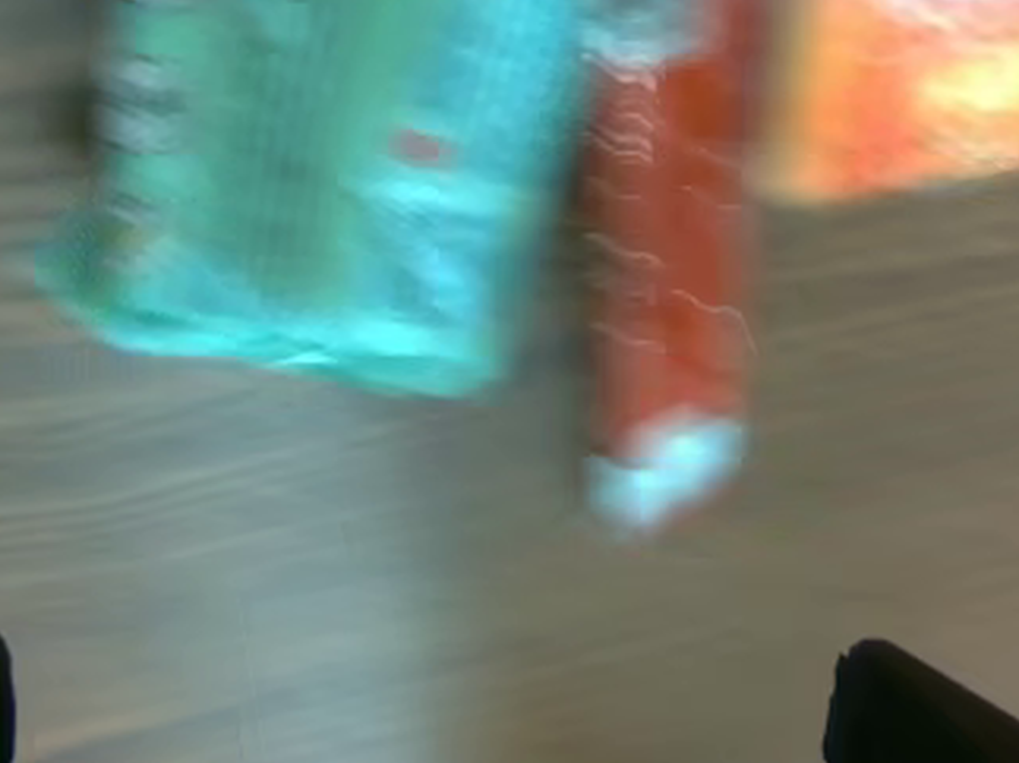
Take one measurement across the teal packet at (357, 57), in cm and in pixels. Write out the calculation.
Physical span: about 6.7 cm
Endpoints: (111, 10), (569, 99)
Span in pixels = sqrt((569 - 111)^2 + (99 - 10)^2) = 467 px
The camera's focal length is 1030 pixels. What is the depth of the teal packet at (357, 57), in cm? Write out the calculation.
Distance = focal length * physical span / span in pixels = 1030 * 6.7 / 467 = 14.8 cm
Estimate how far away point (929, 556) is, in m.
0.253
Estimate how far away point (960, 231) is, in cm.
20.1
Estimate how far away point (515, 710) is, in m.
0.266
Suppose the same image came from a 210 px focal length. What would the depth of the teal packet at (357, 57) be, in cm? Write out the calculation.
Distance = focal length * physical span / span in pixels = 210 * 6.7 / 467 = 3.0 cm
